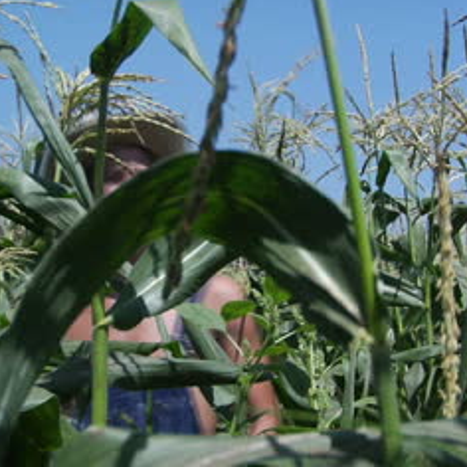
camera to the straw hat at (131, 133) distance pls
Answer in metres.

4.023m.

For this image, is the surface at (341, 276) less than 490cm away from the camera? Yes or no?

Yes.

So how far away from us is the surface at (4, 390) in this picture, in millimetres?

2250mm.

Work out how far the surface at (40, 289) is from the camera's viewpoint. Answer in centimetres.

220.1cm.

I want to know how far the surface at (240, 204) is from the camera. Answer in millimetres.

2194mm.

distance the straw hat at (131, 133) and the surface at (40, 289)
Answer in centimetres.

186.5cm.

